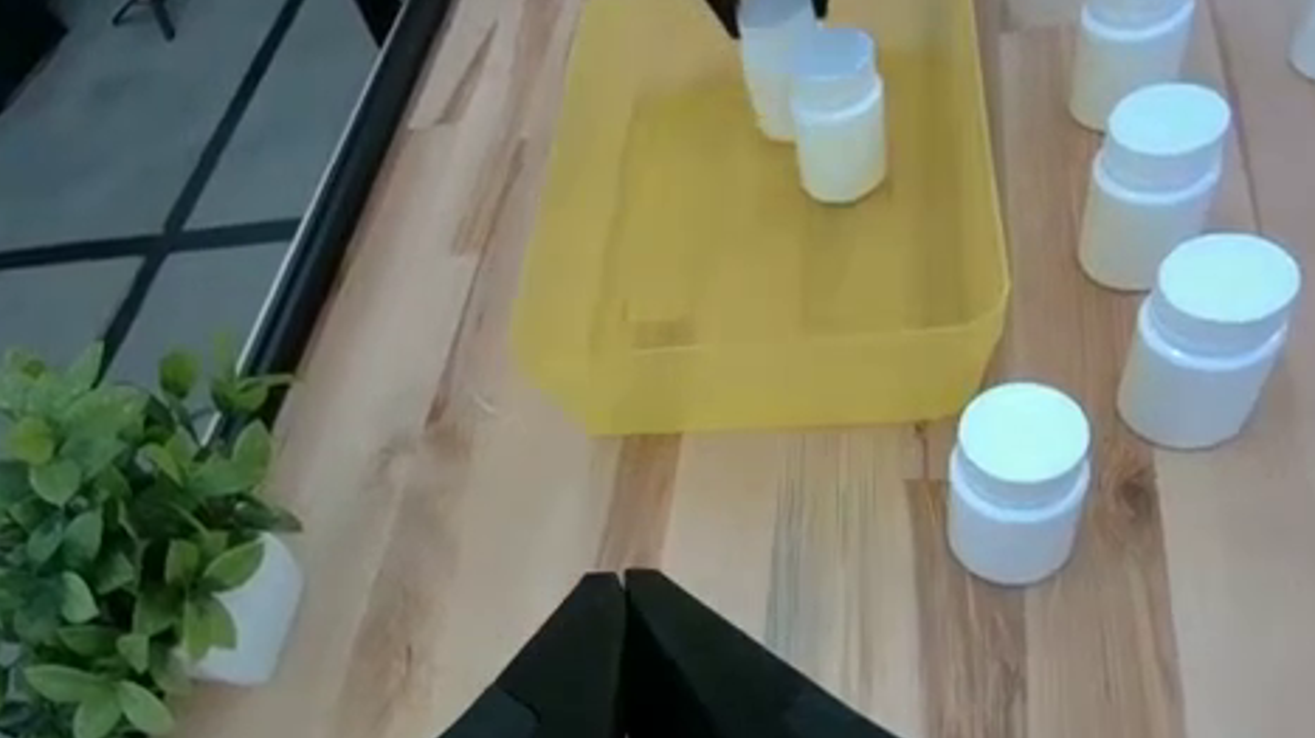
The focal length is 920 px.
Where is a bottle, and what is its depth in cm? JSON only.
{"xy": [1212, 319], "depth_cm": 27.0}
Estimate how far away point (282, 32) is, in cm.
238.8
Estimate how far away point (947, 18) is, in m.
0.430
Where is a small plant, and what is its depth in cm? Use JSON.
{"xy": [119, 516], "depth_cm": 31.9}
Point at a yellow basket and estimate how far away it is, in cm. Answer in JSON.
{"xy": [730, 305], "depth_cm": 42.6}
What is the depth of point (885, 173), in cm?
43.2
